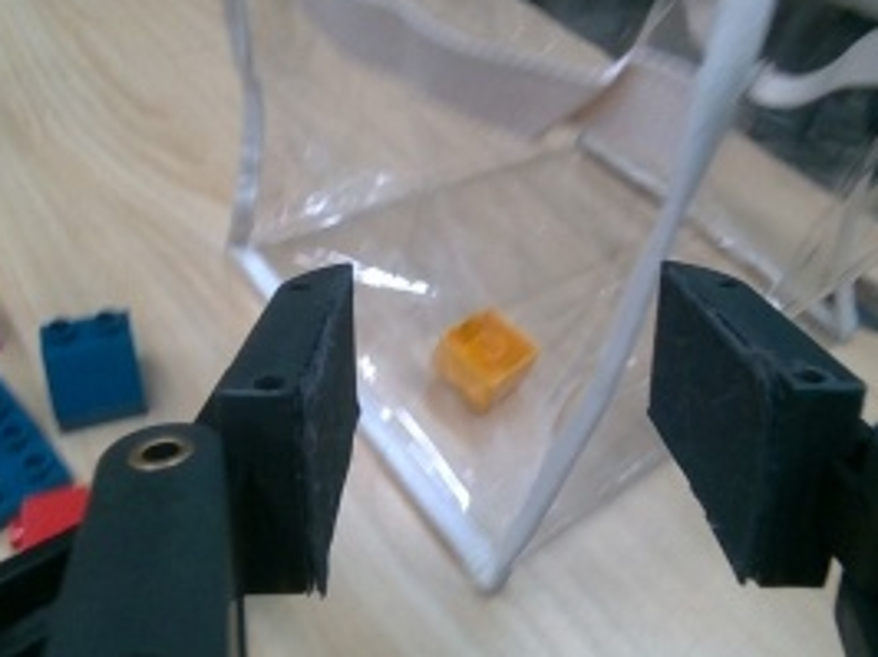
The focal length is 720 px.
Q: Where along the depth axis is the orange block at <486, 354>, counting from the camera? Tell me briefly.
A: In camera coordinates, the orange block at <486, 354> has a depth of 11.7 in.
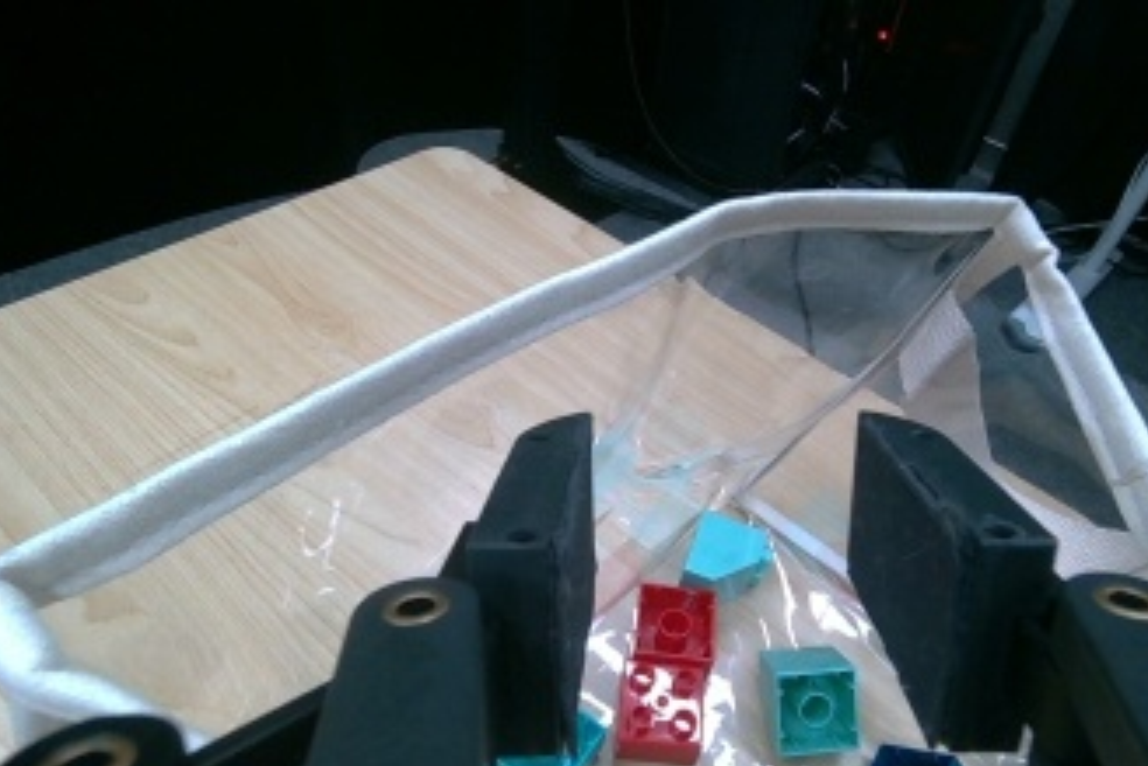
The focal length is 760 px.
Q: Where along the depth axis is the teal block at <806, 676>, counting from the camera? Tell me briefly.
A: In camera coordinates, the teal block at <806, 676> has a depth of 11.4 in.
